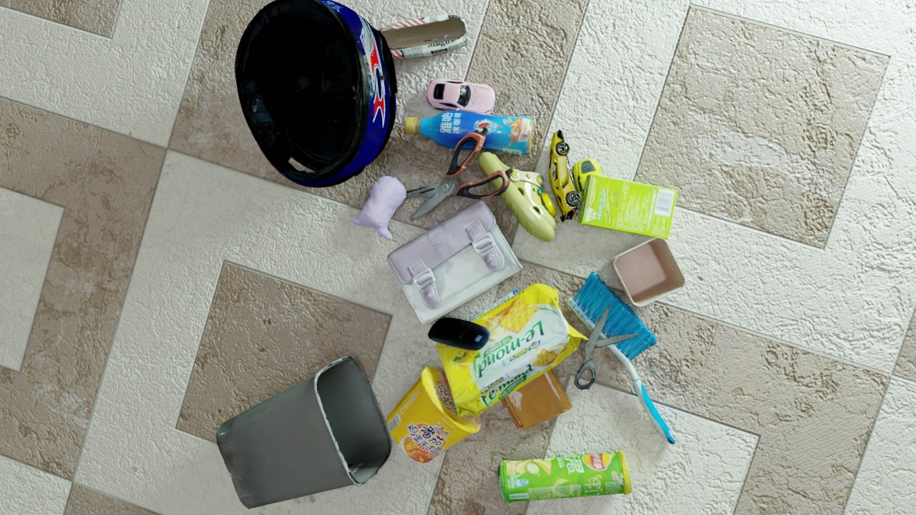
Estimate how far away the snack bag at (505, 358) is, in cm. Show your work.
Opposite edges: (448, 385), (563, 313)
Real span ≈ 22.5 cm
Apparent span = √((563 - 448)² + (385 - 313)²) = 136 px
Focal length ≈ 660 px
Depth = focal length · real span / apparent span = 660 · 22.5 / 136 = 109.2 cm
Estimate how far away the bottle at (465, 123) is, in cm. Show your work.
Opposite edges: (404, 125), (532, 135)
Real span ≈ 22.2 cm
Apparent span = √((532 - 404)² + (135 - 125)²) = 128 px
Depth = focal length · real span / apparent span = 660 · 22.2 / 128 = 114.5 cm
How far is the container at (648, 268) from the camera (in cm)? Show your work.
Opposite edges: (621, 286), (674, 259)
Real span ≈ 9.8 cm
Apparent span = √((674 - 621)² + (286 - 259)²) = 59 px
Depth = focal length · real span / apparent span = 660 · 9.8 / 59 = 109.6 cm
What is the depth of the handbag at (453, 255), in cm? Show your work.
Opposite edges: (404, 291), (502, 233)
Real span ≈ 19.7 cm
Apparent span = √((502 - 404)² + (291 - 233)²) = 114 px
Depth = focal length · real span / apparent span = 660 · 19.7 / 114 = 114.1 cm
